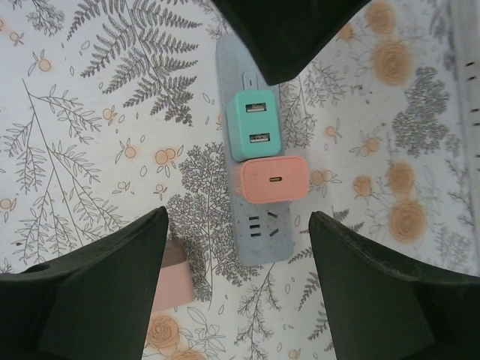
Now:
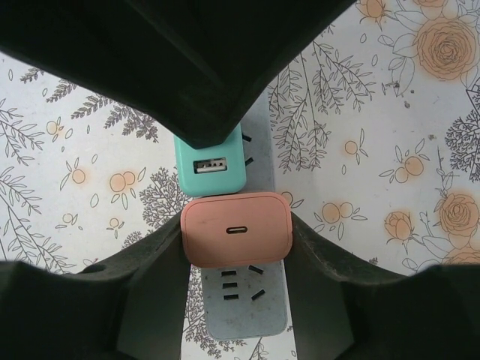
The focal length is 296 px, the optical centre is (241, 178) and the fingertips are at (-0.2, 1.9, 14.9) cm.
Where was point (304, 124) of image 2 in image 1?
[298, 114]
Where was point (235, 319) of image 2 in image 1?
[259, 250]
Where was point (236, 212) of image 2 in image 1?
[275, 168]
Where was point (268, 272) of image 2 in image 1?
[281, 216]
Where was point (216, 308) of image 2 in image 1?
[245, 243]
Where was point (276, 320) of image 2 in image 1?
[286, 249]
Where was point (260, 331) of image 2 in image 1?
[275, 258]
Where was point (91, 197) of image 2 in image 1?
[140, 168]
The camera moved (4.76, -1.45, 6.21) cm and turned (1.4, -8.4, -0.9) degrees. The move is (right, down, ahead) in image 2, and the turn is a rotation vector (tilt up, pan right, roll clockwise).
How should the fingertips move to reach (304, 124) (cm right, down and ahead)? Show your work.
Same point in image 1: (298, 114)
Lens distortion: small
Without the rotation = (298, 114) rotated by (-1.4, 8.4, 0.9) degrees = (345, 120)
Disparity in x = 345 − 304 = 41 px
Pixels from centre = 345 − 241 = 104 px
Depth = (focal length × move right − pixels from centre × move ahead) ÷ disparity = (296 × 4.76 − 104 × 6.21) ÷ 41 = (1408.96 − 645.84) ÷ 41 = 763.12 ÷ 41 = 18.6 cm
Right of the camera = (x − centre x) × depth ÷ focal length = (304 − 241) × 18.6 ÷ 296 = 4.0 cm
Down from the camera = (y − centre y) × depth ÷ focal length = (124 − 178) × 18.6 ÷ 296 = -3.4 cm
Offset = (right, down, depth) − fingertips = (4.0, -3.4, 18.6) − (-0.2, 1.9, 14.9) = (4.2, -5.3, 3.7) cm
Between the fingers? no
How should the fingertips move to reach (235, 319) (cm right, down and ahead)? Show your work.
Same point in image 1: (259, 250)
Lens distortion: small
Without the rotation = (259, 250) rotated by (-1.4, 8.4, 0.9) degrees = (302, 260)
Disparity in x = 302 − 235 = 67 px
Pixels from centre = 302 − 241 = 61 px
Depth = (focal length × move right − pixels from centre × move ahead) ÷ disparity = (296 × 4.76 − 61 × 6.21) ÷ 67 = (1408.96 − 378.81) ÷ 67 = 1030.15 ÷ 67 = 15.4 cm
Right of the camera = (x − centre x) × depth ÷ focal length = (235 − 241) × 15.4 ÷ 296 = -0.3 cm
Down from the camera = (y − centre y) × depth ÷ focal length = (319 − 178) × 15.4 ÷ 296 = 7.3 cm
Offset = (right, down, depth) − fingertips = (-0.3, 7.3, 15.4) − (-0.2, 1.9, 14.9) = (-0.1, 5.4, 0.5) cm
Between the fingers? no
